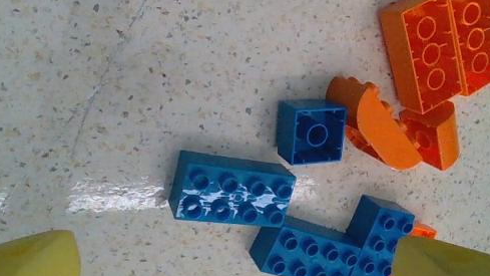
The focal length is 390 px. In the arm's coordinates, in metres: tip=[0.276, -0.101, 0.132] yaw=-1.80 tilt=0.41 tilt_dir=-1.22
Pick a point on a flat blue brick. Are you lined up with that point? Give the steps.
Flat blue brick: pixel (231, 188)
Going straight down, the gripper lands at: (156, 121)
Error right in the image ≈ 0.035 m
Error up in the image ≈ -0.034 m
Image right, in the arm's axes = (cos(yaw), sin(yaw)) = (cos(-1.80), sin(-1.80)) = (-0.227, -0.974)
Image up, in the arm's axes = (-sin(yaw), cos(yaw)) = (0.974, -0.227)
Move = error right × image right + error up × image up = 0.035 × (-0.227, -0.974) + (-0.034) × (0.974, -0.227) = (-0.041, -0.026) m
Target = tip + move = (0.276, -0.101) + (-0.041, -0.026) = (0.235, -0.127) m
Length of the move = √((-0.041)² + (-0.026)²) = 0.049 m
Lined up (within 0.02 m)? 0.049 ≥ 0.02, so no
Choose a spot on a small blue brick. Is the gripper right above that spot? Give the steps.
Small blue brick: pixel (312, 131)
Going straight down, the gripper lands at: (156, 121)
Error right in the image ≈ 0.084 m
Error up in the image ≈ -0.010 m
Image right, in the arm's axes = (cos(yaw), sin(yaw)) = (cos(-1.80), sin(-1.80)) = (-0.227, -0.974)
Image up, in the arm's axes = (-sin(yaw), cos(yaw)) = (0.974, -0.227)
Move = error right × image right + error up × image up = 0.084 × (-0.227, -0.974) + (-0.010) × (0.974, -0.227) = (-0.029, -0.080) m
Target = tip + move = (0.276, -0.101) + (-0.029, -0.080) = (0.247, -0.181) m
Length of the move = √((-0.029)² + (-0.080)²) = 0.085 m
Lined up (within 0.02 m)? 0.085 ≥ 0.02, so no
